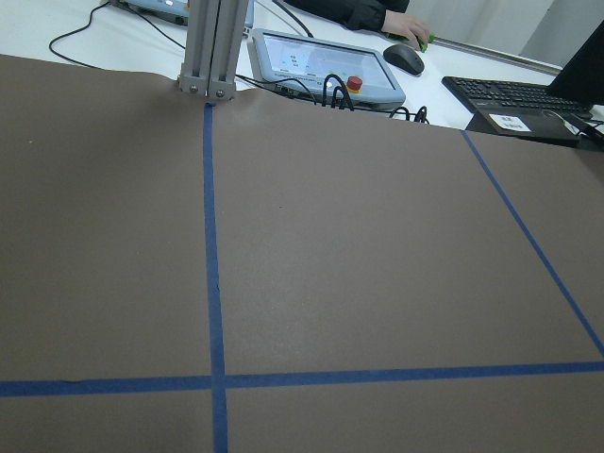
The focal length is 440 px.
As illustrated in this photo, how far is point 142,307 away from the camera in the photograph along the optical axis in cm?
34.5

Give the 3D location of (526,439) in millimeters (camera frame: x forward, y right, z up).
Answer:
(362, 186, -175)

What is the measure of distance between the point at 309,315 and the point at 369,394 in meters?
0.081

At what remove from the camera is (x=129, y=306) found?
342mm

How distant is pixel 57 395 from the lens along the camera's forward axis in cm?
28.6

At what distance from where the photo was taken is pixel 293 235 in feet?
1.452

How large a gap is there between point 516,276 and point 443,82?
713 millimetres

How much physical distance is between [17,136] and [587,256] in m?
0.674

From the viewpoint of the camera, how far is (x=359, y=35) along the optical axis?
113.6 cm

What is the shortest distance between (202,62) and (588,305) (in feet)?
1.737

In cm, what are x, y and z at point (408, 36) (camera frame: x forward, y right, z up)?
(117.7, 28.5, 51.7)

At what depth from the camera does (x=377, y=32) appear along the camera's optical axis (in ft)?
3.892

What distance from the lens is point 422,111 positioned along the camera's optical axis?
75.8 centimetres

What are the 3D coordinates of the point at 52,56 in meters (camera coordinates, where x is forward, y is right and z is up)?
(0.713, -0.409, 0.282)

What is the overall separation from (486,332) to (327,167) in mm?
255

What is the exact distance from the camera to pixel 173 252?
387 millimetres

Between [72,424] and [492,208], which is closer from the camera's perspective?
[72,424]

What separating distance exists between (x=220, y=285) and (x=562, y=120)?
3.136ft

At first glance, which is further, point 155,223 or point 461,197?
point 461,197

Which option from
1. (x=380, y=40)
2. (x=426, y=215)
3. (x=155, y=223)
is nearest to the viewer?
(x=155, y=223)

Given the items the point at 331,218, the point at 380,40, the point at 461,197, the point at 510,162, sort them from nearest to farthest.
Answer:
1. the point at 331,218
2. the point at 461,197
3. the point at 510,162
4. the point at 380,40

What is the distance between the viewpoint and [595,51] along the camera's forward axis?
0.761 metres
